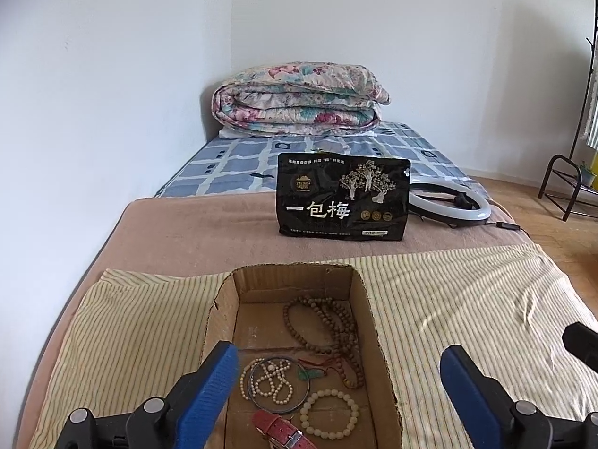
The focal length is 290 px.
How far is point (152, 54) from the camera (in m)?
0.522
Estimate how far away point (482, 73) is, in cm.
137.9
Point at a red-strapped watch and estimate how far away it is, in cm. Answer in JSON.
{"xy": [286, 438], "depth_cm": 20.6}
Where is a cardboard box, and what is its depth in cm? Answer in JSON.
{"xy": [247, 310], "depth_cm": 38.0}
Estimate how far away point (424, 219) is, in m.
0.619
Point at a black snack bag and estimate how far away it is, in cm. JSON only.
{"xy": [328, 195], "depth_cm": 50.6}
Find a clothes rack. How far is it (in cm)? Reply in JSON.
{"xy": [567, 178], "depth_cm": 146.6}
